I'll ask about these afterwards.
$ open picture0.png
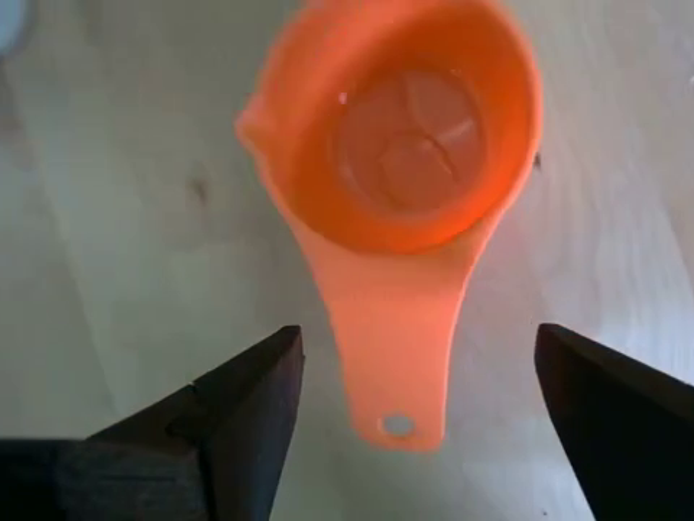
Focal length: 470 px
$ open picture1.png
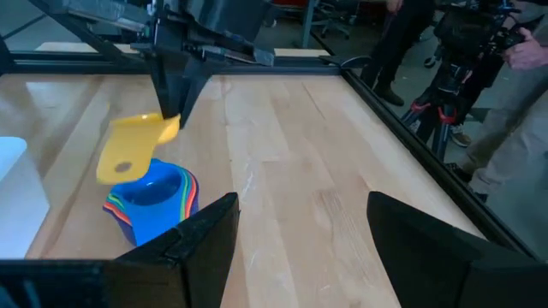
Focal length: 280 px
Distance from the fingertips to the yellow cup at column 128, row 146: 173 mm.
